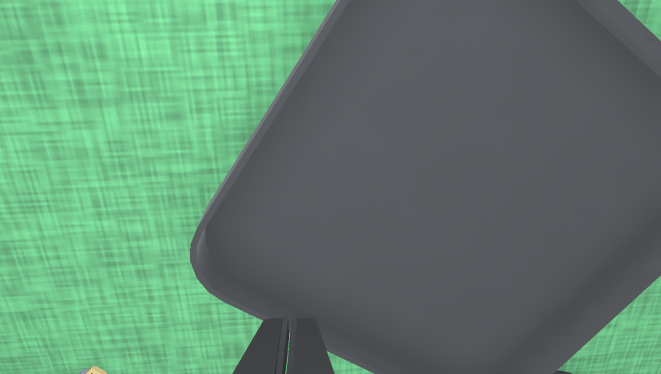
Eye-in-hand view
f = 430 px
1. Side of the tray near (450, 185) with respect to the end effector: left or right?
right
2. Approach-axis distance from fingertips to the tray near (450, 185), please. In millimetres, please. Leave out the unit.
181
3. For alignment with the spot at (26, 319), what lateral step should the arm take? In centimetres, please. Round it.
22 left
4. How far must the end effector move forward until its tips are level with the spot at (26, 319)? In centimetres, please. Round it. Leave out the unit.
16
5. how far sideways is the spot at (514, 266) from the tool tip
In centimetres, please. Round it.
16 right
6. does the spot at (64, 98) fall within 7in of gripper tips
no
